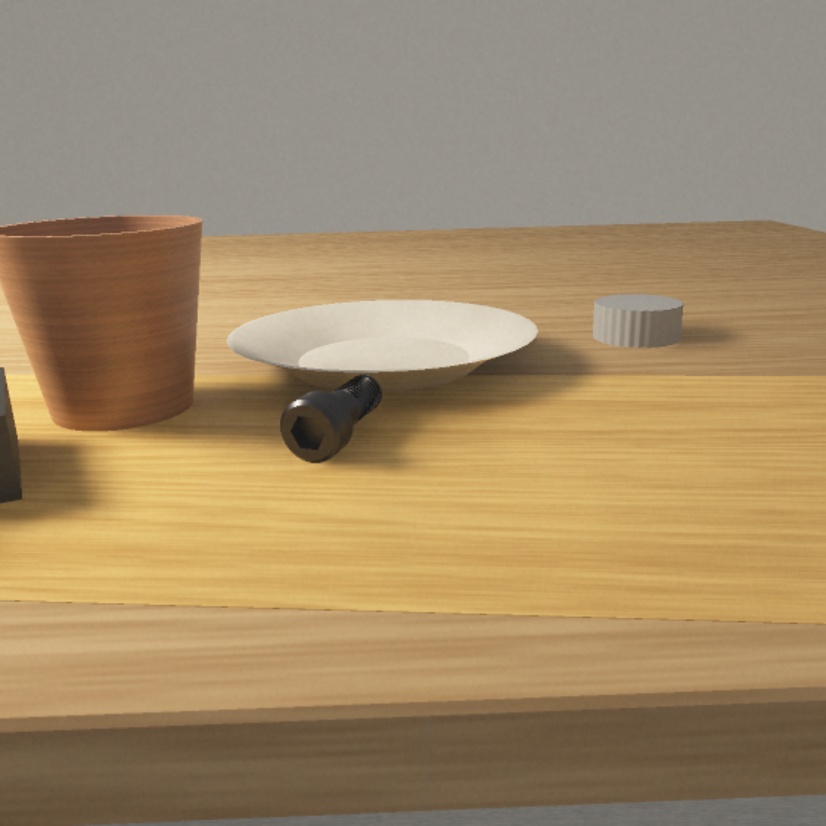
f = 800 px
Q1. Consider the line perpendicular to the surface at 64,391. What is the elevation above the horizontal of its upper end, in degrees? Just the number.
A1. 9

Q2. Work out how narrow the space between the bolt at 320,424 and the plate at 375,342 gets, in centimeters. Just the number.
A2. 0.6

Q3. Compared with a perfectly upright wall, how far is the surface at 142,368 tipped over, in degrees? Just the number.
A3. 9

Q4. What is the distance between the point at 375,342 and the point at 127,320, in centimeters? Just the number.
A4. 16.3

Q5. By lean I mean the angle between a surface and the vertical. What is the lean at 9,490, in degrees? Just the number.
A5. 0

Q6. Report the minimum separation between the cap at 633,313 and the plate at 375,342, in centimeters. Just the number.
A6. 4.9

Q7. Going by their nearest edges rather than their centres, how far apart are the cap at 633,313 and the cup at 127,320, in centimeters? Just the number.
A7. 22.3

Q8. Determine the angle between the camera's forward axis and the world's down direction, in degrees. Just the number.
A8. 71

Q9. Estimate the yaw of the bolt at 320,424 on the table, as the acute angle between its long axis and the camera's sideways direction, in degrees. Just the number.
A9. 69

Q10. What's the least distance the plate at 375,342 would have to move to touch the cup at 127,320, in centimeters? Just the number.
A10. 1.9

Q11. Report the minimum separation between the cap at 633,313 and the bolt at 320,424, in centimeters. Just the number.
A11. 17.3

